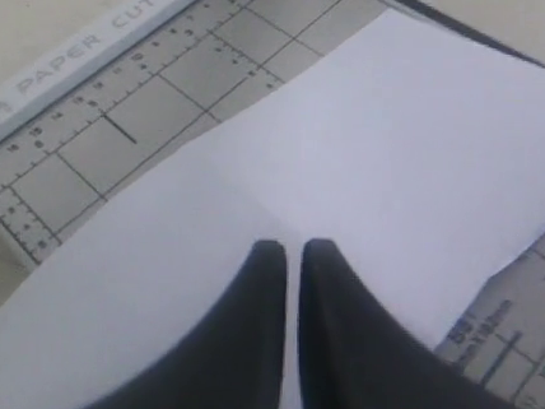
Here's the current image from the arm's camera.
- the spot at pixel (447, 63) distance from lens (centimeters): 23
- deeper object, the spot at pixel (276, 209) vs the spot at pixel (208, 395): spot at pixel (276, 209)
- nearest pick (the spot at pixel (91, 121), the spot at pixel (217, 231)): spot at pixel (217, 231)
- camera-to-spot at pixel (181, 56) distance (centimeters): 25
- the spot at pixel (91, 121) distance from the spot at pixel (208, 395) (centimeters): 19
